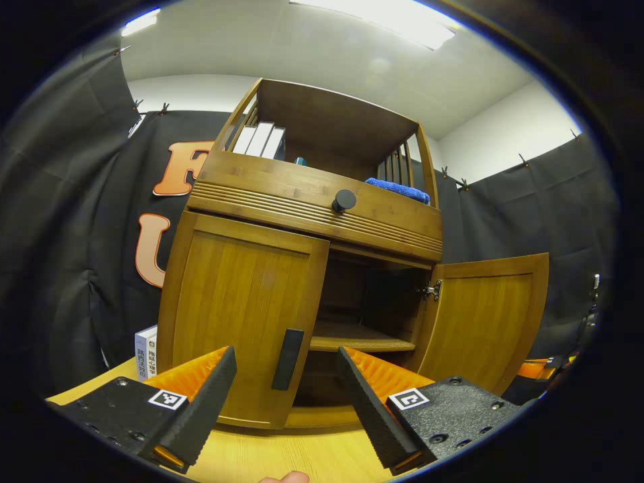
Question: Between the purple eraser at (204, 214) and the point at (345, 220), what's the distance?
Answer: purple eraser not visible

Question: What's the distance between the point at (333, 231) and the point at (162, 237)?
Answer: about 673 millimetres

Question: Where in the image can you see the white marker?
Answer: not visible

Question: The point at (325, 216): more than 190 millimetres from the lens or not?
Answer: yes

